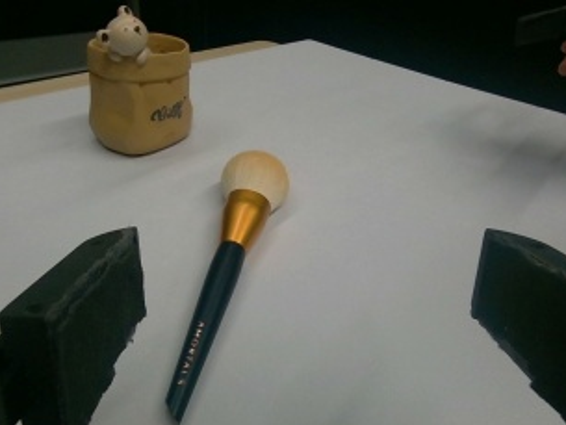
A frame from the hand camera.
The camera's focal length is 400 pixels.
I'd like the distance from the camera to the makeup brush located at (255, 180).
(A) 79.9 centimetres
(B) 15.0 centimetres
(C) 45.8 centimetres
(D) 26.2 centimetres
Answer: (D) 26.2 centimetres
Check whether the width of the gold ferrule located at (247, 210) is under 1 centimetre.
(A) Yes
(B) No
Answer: (B) No
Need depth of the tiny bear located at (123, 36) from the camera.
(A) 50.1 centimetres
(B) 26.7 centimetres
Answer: (B) 26.7 centimetres
